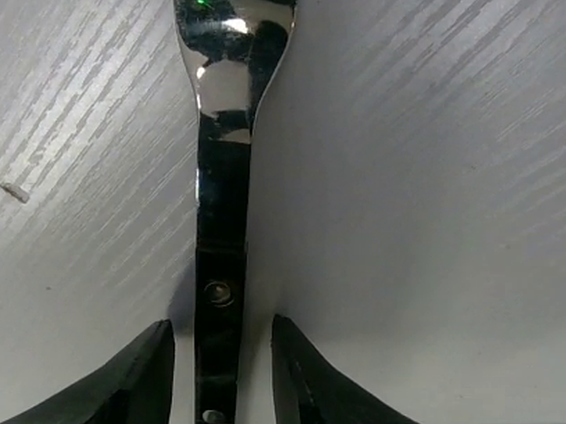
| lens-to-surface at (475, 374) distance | 16 cm. |
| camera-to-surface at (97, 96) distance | 12 cm. |
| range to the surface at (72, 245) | 14 cm. |
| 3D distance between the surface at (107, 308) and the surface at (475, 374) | 11 cm. |
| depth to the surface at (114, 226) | 14 cm. |
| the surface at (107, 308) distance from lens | 15 cm. |
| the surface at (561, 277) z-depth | 14 cm. |
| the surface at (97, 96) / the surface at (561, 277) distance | 12 cm. |
